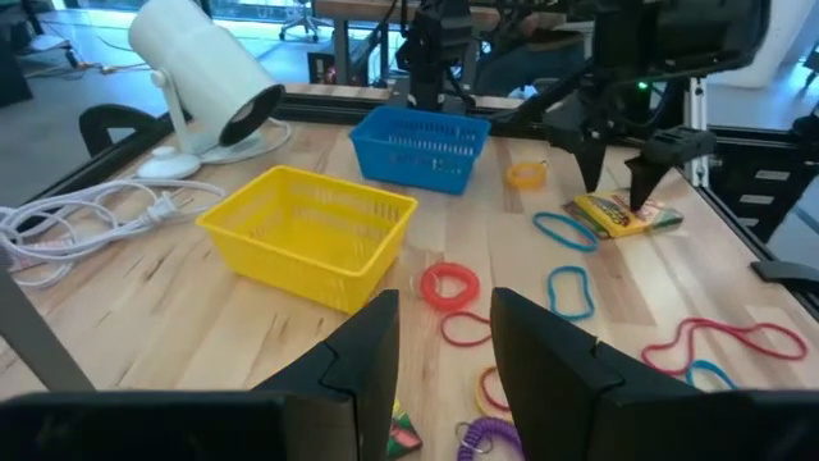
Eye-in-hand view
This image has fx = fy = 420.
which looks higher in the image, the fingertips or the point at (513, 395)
The fingertips.

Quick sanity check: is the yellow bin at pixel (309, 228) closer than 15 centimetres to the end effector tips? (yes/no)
No.

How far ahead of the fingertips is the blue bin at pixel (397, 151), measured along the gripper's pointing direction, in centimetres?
37.8 centimetres.

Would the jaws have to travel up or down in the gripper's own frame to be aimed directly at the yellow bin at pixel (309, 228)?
Down.

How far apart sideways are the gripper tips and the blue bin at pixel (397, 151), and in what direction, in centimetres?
Left by 2.8 centimetres.

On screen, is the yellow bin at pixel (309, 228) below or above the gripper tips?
Above.

